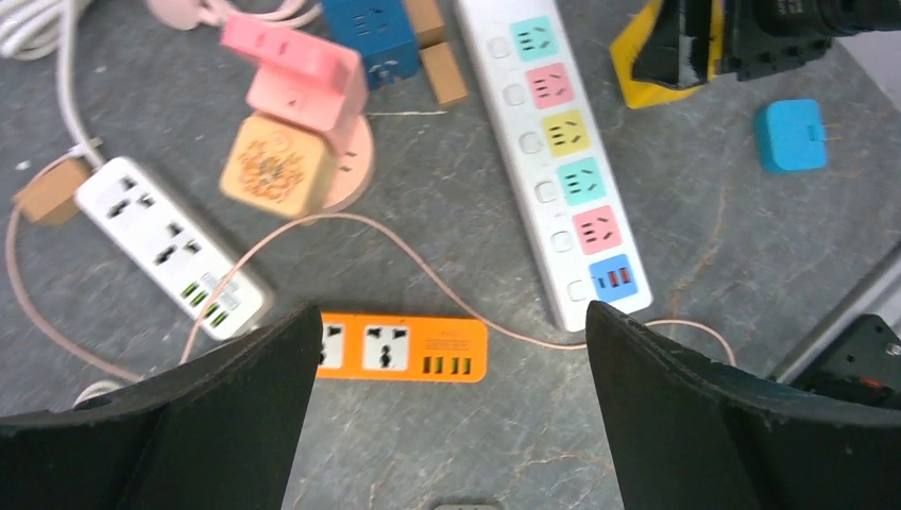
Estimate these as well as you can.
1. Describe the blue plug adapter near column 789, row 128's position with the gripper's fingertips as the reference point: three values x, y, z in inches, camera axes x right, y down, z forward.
(11.9, -5.3, 10.4)
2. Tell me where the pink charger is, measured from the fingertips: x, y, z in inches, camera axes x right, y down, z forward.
(-2.9, -4.6, 4.4)
